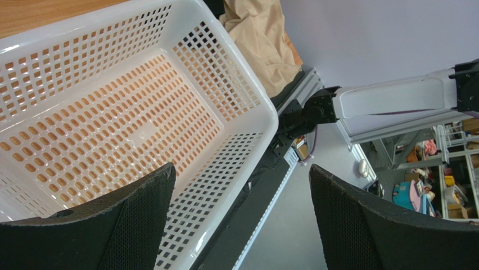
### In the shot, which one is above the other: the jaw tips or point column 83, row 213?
The jaw tips appear above point column 83, row 213 in the shot.

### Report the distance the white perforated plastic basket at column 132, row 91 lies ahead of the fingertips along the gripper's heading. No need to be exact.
About 20 centimetres.

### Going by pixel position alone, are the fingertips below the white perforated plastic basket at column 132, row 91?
Yes.

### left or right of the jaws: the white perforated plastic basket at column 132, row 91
Confirmed: left.

